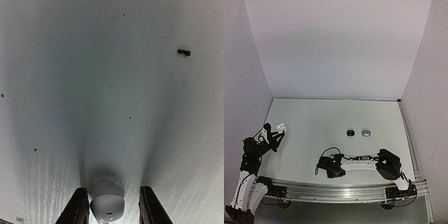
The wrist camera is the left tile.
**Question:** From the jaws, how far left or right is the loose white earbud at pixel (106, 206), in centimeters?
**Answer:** 0.4cm left

